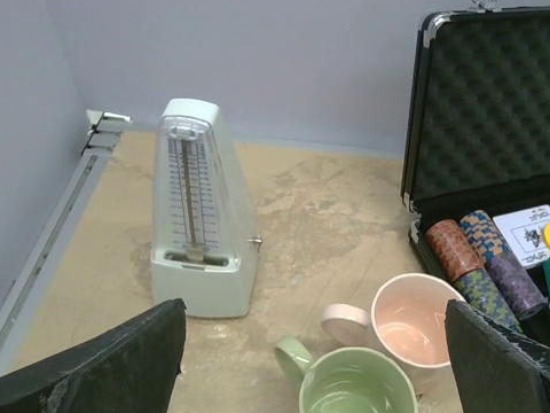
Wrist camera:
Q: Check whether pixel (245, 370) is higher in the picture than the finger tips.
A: No.
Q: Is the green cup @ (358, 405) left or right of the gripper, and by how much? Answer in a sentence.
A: My estimate is 2.6 cm to the right.
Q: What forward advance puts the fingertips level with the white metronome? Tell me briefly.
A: About 17.5 cm.
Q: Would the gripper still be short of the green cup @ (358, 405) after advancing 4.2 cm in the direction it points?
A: Yes.
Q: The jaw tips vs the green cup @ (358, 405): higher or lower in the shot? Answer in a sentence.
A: In the shot, the jaw tips appear higher than the green cup @ (358, 405).
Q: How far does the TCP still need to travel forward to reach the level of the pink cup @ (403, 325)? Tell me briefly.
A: Around 15.2 cm forward.
